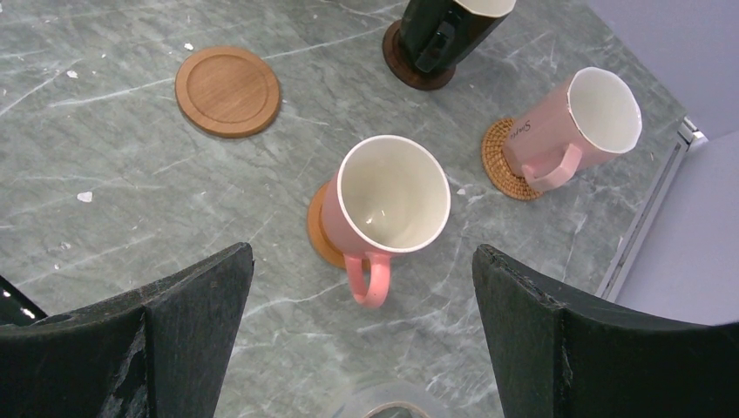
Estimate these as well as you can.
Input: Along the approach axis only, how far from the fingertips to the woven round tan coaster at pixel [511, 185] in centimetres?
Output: 20.6 cm
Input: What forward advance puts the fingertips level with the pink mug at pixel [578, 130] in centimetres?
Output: 16.8 cm
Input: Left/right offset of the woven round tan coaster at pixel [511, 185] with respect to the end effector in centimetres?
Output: Right 15.5 cm
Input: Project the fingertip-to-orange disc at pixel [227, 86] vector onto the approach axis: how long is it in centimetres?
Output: 22.2 cm
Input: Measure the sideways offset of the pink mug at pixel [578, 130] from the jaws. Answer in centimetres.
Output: Right 17.2 cm
